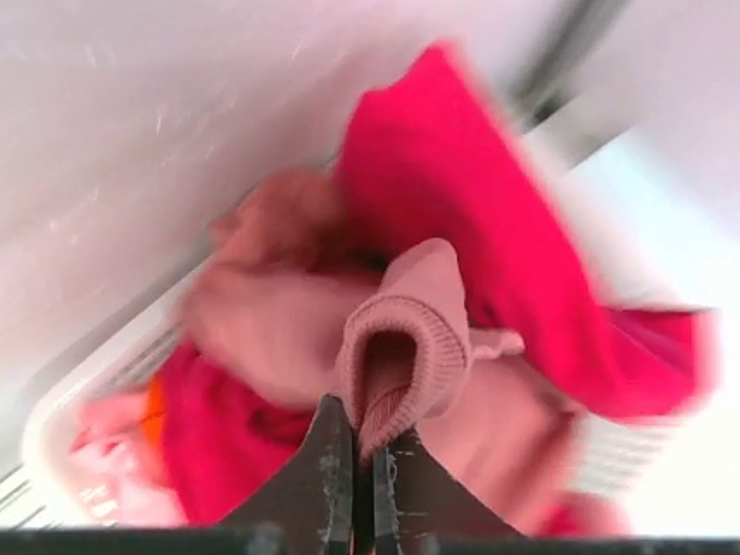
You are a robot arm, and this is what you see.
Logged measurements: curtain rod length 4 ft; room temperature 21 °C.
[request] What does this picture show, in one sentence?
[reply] It shows a dark gripper pinching a dusty pink, ribbed-edged piece of fabric above a pile of red and pink cloth in what looks like a white slatted container.
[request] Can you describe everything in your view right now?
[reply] My dark gripper is holding a dusty pink piece of fabric with a ribbed edge. Around and behind it are more crumpled fabrics in bright red, deep pink and salmon, with a bit of orange and pale pink at the lower left. They appear to be in or over a white container with slatted openings, and pale surfaces fill the blurry background.
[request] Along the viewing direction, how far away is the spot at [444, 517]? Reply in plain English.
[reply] The distance from the camera to the spot at [444, 517] is 0.082 m.
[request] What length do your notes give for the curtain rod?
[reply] 4 ft
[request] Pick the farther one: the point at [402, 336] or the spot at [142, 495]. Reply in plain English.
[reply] Looking at the point at [402, 336] and the spot at [142, 495], the one further back is the spot at [142, 495].
